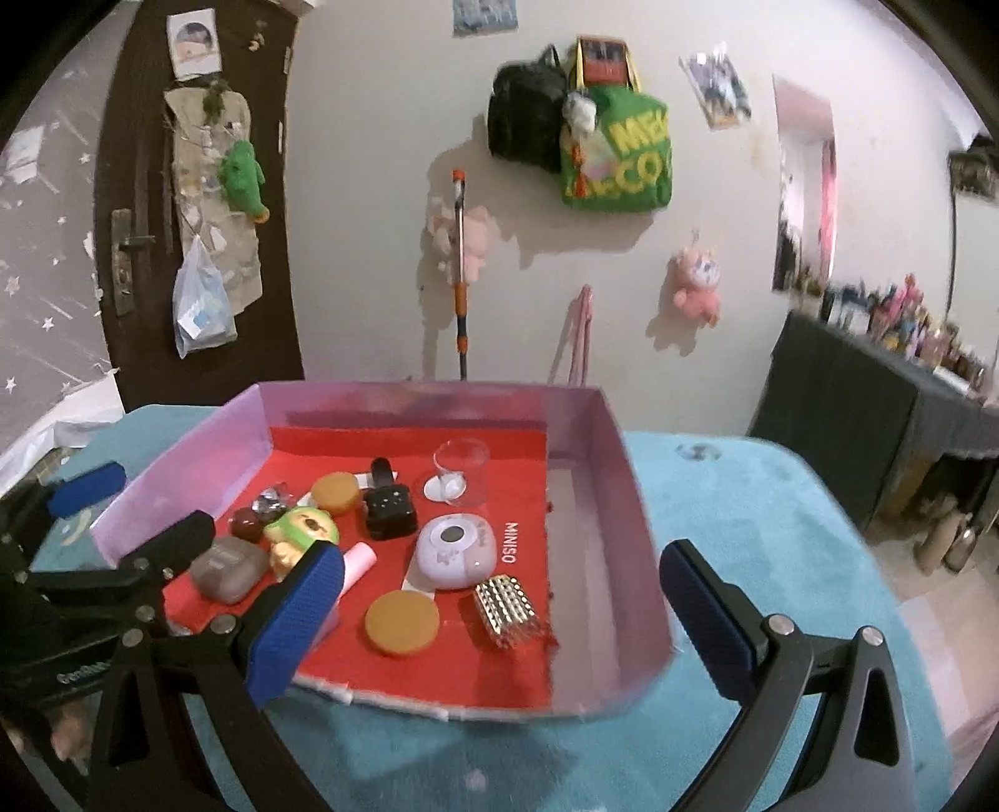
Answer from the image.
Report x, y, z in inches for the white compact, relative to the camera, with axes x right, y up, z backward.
(-0.9, -2.4, -7.9)
